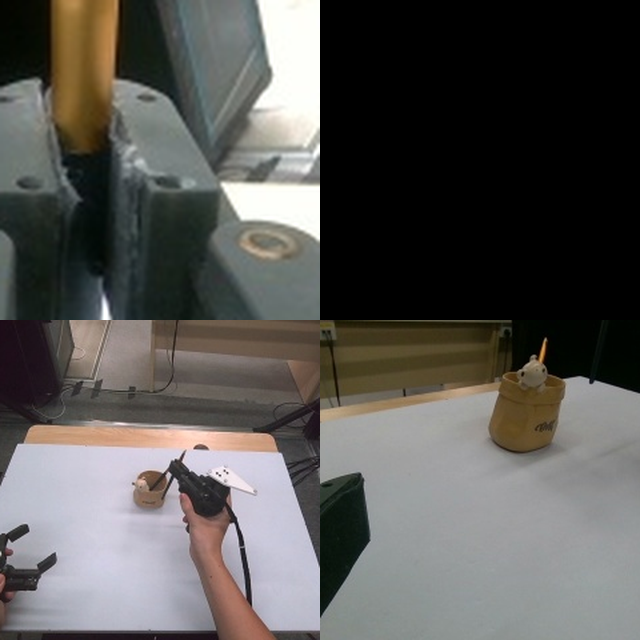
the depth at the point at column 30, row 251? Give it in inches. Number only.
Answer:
3.4
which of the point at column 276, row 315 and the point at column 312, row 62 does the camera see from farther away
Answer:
point at column 312, row 62
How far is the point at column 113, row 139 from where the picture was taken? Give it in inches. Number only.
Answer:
4.1
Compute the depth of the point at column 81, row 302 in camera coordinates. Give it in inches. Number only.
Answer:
4.2
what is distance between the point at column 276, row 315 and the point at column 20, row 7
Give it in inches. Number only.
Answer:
55.3
